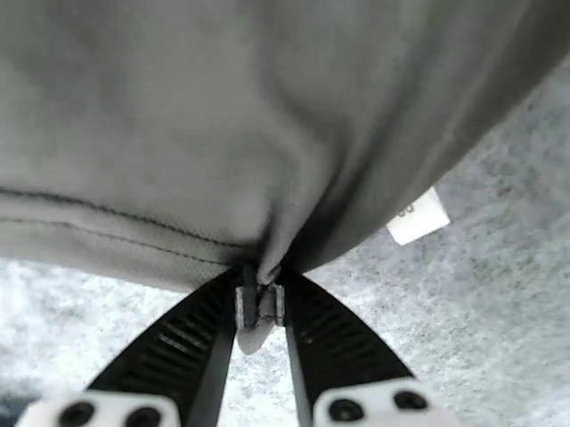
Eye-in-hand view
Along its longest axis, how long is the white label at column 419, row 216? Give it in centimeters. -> close to 1.6 centimetres
